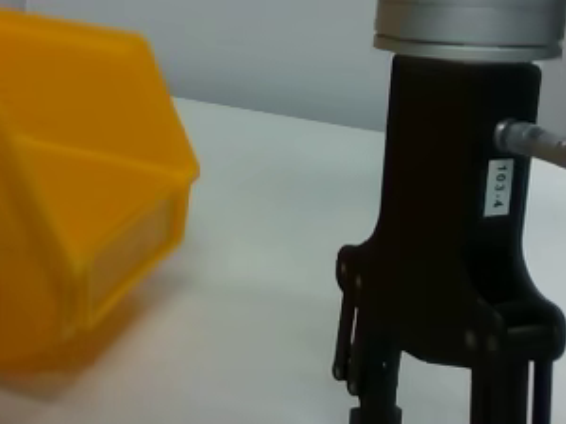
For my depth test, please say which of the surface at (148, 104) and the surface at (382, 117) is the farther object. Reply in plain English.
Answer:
Between the surface at (148, 104) and the surface at (382, 117), the greater distance from the camera belongs to the surface at (382, 117).
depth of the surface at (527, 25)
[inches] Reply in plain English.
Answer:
The camera depth at the surface at (527, 25) is 12.5 inches.
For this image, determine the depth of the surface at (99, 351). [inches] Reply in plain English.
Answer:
Relative to the camera, the surface at (99, 351) sits at a depth of 19.7 inches.
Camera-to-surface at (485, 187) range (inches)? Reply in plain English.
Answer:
Measured from the camera, the surface at (485, 187) is 13.1 inches away.
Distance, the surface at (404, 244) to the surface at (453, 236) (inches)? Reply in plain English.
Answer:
Between the surface at (404, 244) and the surface at (453, 236), the distance is 0.7 inches.
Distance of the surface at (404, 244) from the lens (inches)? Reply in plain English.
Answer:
From where the picture was taken, the surface at (404, 244) is about 13.8 inches away.
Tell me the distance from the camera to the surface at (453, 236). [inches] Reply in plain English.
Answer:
The surface at (453, 236) lies at roughly 13.3 inches from the camera.
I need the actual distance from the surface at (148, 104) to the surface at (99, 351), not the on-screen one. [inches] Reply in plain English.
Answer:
The direct distance between the surface at (148, 104) and the surface at (99, 351) works out to 4.8 inches.
